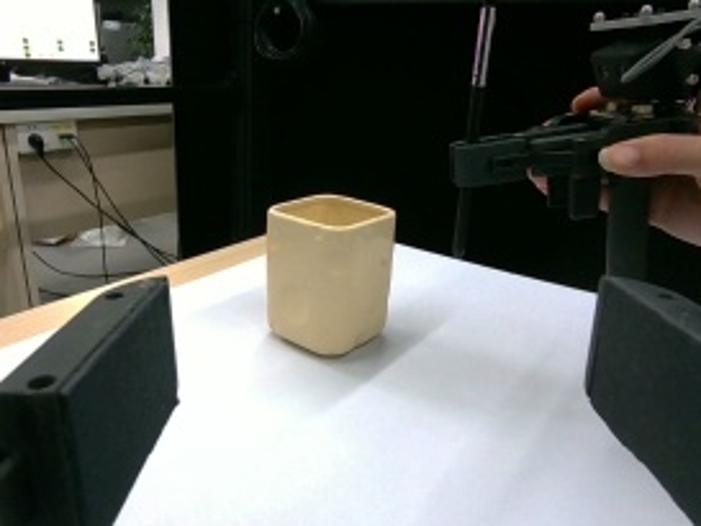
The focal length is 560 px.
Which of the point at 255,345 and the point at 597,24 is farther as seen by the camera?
the point at 255,345

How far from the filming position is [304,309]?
43.4cm

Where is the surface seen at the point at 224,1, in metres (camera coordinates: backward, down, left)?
(-1.440, -0.679, 0.327)

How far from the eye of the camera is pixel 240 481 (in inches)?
12.23

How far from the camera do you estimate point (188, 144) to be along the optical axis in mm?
1505

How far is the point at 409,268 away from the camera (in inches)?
25.50

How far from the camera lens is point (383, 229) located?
43.1cm

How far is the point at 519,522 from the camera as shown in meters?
0.297

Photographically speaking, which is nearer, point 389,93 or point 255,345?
point 255,345

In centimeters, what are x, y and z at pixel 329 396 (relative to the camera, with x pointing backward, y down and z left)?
(-39.6, 9.5, 1.5)

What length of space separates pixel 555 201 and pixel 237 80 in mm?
1300

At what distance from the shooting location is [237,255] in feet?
2.295

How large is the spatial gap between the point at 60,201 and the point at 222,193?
500 millimetres

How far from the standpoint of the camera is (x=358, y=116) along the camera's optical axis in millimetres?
1381

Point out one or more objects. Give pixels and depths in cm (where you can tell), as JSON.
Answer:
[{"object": "cup", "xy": [332, 270], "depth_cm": 41.2}, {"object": "brush", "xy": [476, 103]}]

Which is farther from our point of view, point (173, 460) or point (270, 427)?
point (270, 427)

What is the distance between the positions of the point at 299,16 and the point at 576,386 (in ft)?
3.955

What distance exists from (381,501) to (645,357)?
249 mm
